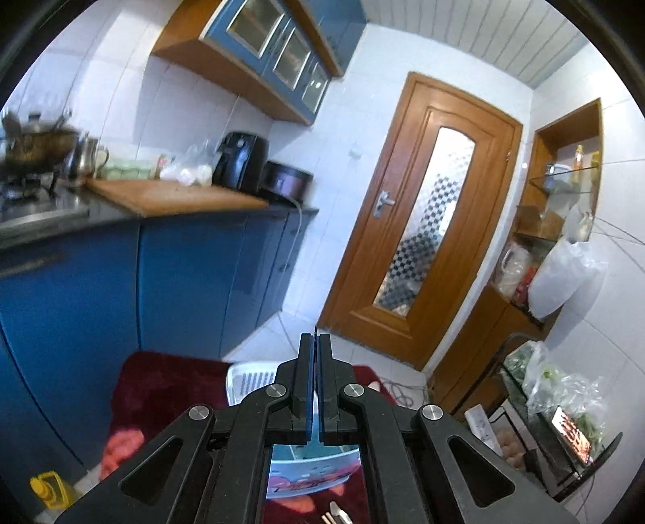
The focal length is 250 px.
For the log: distance between pixel x=218, y=157 and the utensil box at x=311, y=472? Answer: 1.11 m
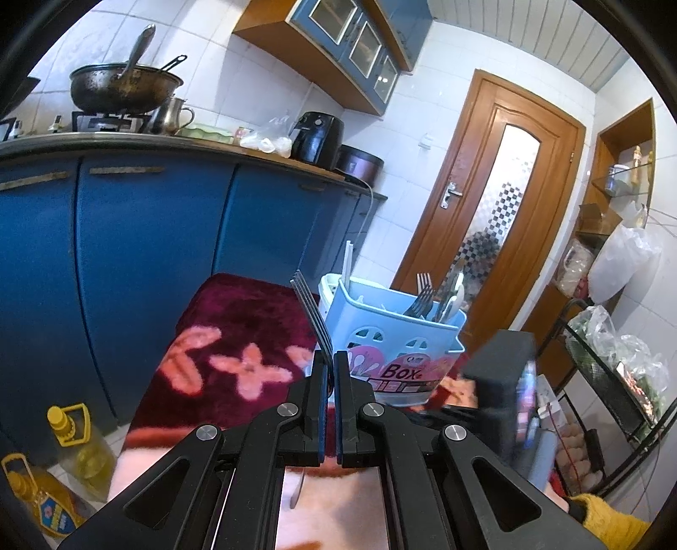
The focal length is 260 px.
For the log: distance between the light blue utensil box at x=393, y=334 and the wooden door at x=495, y=220? Answer: 1.51 m
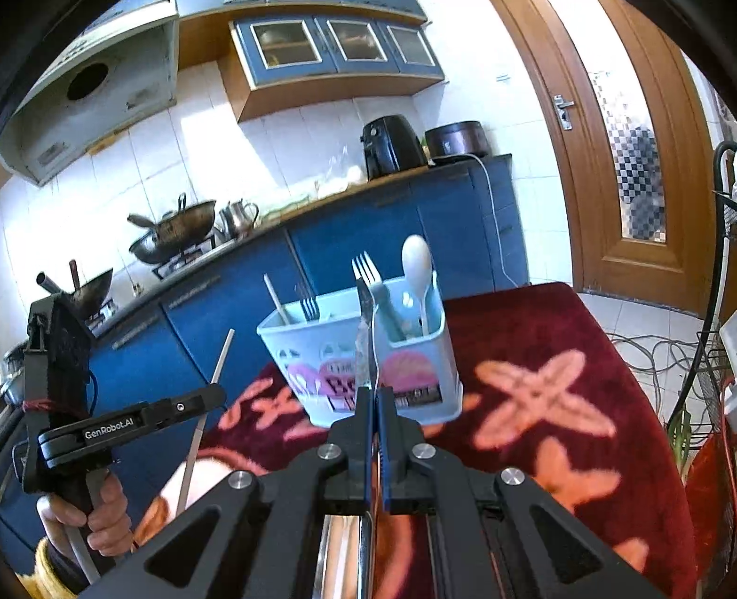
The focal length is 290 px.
For the log: distance between the red blanket at x=559, y=372 and the blue caddy at x=427, y=350? Answer: 0.16 m
